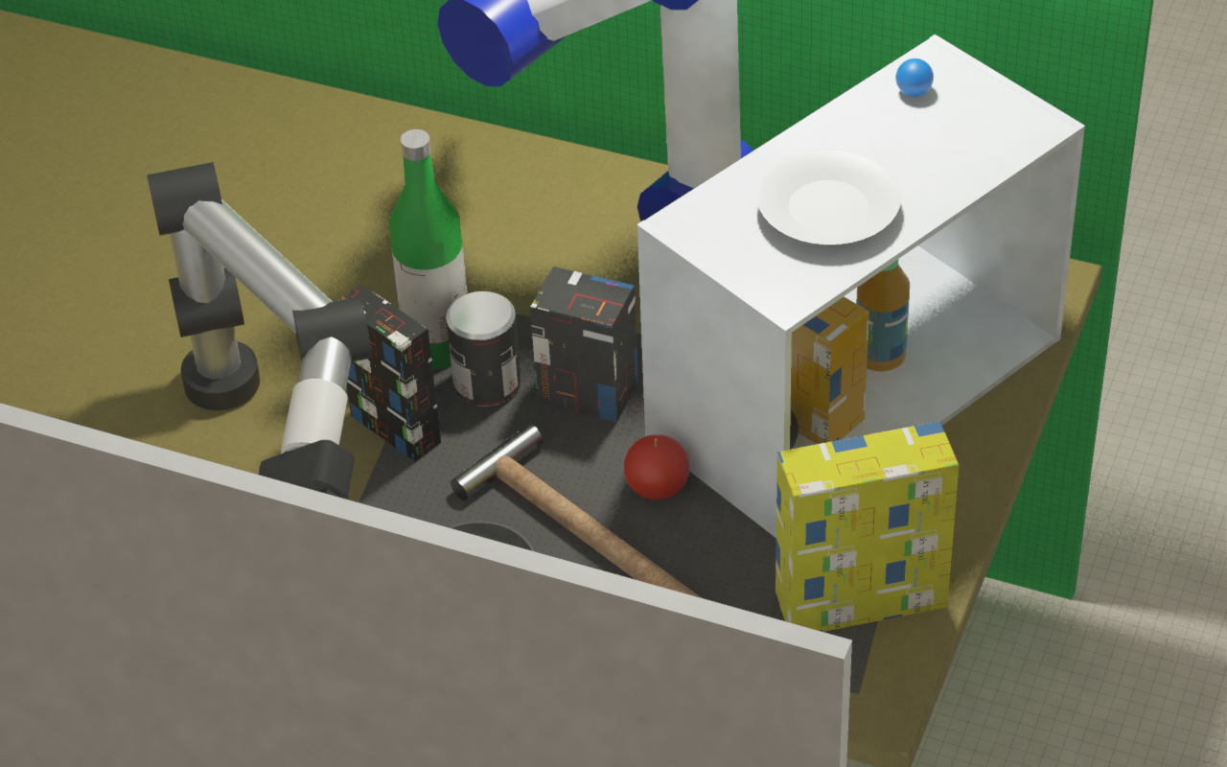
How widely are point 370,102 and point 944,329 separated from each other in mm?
792

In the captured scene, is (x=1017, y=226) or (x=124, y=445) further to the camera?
(x=1017, y=226)

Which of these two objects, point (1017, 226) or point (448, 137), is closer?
point (1017, 226)

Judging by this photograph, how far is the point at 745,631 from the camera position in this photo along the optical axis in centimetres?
215.9

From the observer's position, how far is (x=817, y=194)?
2755 mm

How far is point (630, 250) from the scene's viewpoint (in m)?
3.165

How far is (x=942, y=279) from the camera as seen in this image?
122.09 inches

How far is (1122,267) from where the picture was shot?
4.025 m

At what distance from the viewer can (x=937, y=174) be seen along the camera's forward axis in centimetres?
277.5

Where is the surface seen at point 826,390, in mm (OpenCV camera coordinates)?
(222, 7, 2859)

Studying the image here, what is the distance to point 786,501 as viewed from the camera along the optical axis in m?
2.646

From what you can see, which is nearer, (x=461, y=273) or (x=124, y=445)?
(x=124, y=445)

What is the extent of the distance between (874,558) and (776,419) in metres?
0.168

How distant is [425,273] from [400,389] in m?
0.141

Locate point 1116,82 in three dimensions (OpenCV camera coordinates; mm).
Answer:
(545, -326, 2980)

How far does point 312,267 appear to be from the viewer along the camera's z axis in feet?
10.377

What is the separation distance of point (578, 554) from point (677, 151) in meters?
0.461
